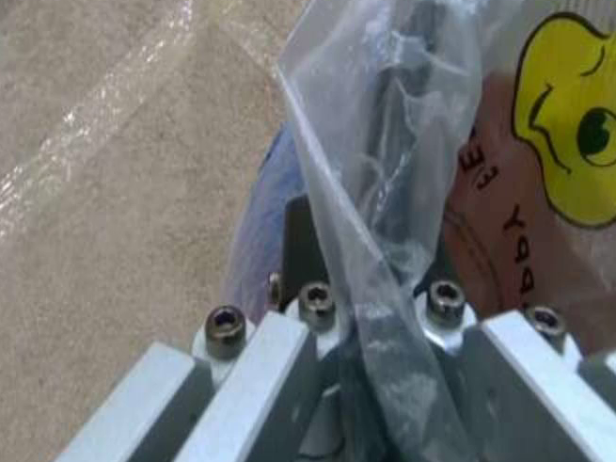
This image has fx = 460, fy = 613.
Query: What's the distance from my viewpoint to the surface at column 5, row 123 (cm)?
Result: 41.1cm
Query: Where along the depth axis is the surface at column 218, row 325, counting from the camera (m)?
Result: 0.096m
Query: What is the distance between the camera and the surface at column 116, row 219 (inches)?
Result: 16.3in
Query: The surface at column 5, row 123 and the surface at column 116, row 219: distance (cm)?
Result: 12.1cm
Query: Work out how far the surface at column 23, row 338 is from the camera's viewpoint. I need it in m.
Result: 0.375m
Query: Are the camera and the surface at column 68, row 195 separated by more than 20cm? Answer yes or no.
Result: yes
